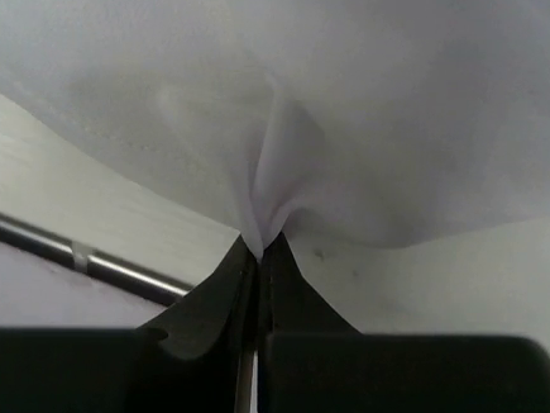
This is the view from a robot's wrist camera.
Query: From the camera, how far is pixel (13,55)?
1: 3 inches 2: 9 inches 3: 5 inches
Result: 3
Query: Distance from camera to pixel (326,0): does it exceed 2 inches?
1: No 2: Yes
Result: 2
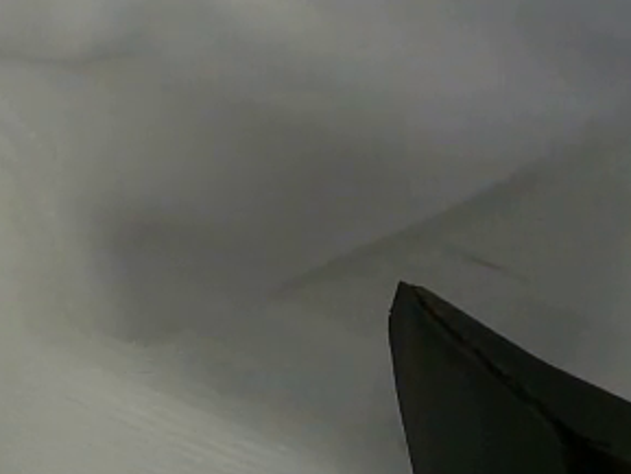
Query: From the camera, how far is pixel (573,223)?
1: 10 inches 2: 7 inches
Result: 2
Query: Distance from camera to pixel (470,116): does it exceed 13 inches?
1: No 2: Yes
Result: 1
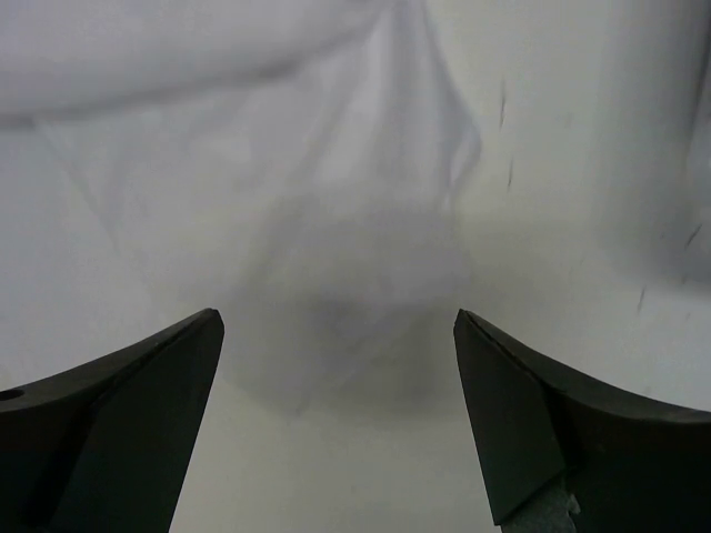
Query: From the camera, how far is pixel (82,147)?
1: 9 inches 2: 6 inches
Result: 1
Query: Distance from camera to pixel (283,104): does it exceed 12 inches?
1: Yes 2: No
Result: 2
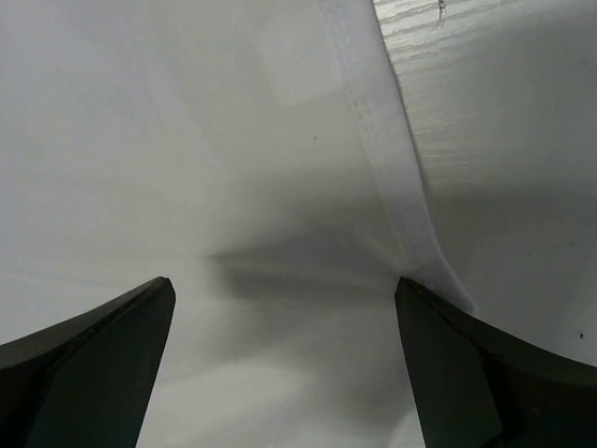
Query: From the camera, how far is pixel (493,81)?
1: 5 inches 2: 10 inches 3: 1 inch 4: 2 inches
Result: 1
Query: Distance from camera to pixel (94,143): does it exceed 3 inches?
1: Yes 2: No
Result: 1
